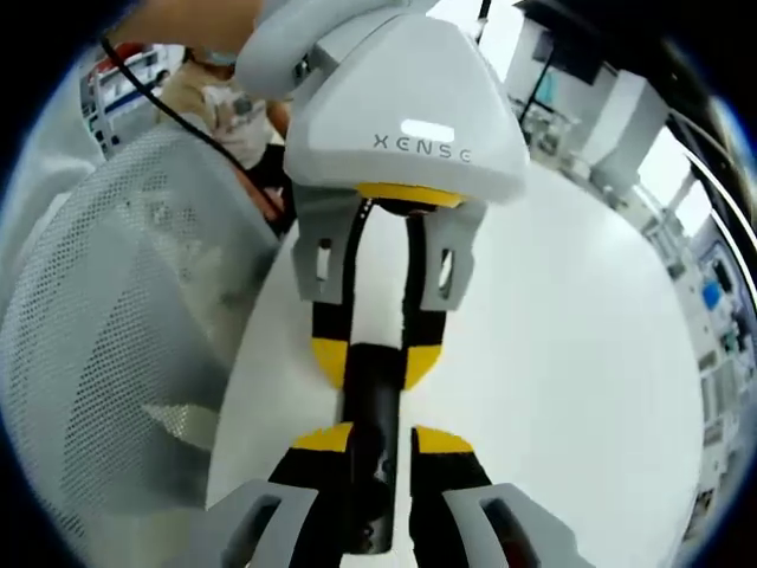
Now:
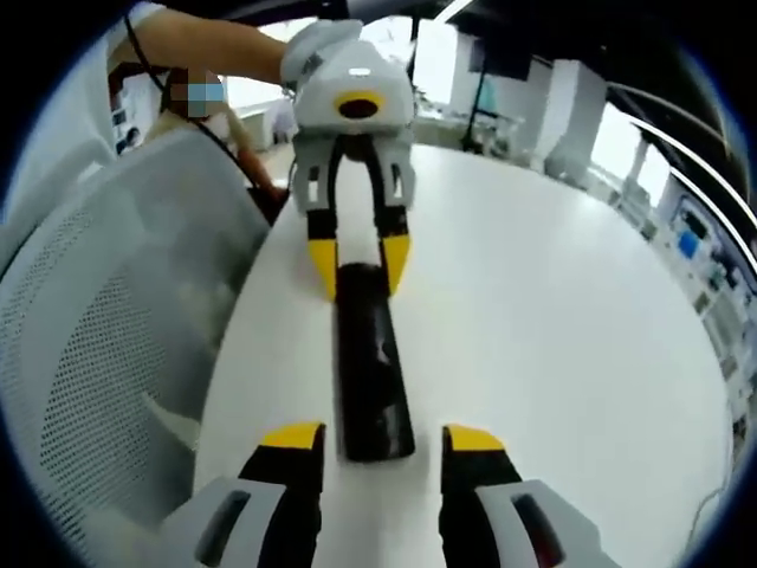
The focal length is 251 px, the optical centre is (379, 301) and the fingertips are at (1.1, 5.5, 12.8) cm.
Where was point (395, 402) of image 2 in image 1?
[384, 515]
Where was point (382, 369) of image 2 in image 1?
[377, 485]
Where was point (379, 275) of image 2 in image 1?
[395, 364]
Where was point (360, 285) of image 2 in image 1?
[372, 378]
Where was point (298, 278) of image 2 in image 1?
[302, 349]
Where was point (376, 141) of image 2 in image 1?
[428, 215]
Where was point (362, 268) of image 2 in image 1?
[378, 350]
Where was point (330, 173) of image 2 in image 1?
[349, 248]
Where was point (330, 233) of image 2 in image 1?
[340, 328]
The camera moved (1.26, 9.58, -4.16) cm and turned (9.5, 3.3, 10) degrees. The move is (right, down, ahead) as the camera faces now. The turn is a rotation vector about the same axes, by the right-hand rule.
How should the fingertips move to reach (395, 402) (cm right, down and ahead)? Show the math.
In image 1: (384, 515)
Lens distortion: too large to triangulate
Depth ≈ 13.6 cm
Right of the camera ≈ 0.9 cm
Down from the camera ≈ 5.8 cm
From the fingertips = (right, down, depth) - fingertips = (0.9, 5.8, 13.6) - (1.1, 5.5, 12.8) = (-0.2, 0.3, 0.8) cm
Between the fingers? maybe
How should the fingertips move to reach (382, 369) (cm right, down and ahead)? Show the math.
In image 1: (377, 485)
Lens distortion: too large to triangulate
Depth ≈ 14.8 cm
Right of the camera = (x - centre x) × depth / focal length = (382 - 379) × 14.8 / 251 = 0.2 cm
Down from the camera = (y - centre y) × depth / focal length = (369 - 301) × 14.8 / 251 = 4.0 cm
From the fingertips = (right, down, depth) - fingertips = (0.2, 4.0, 14.8) - (1.1, 5.5, 12.8) = (-0.9, -1.5, 2.0) cm
Between the fingers? no
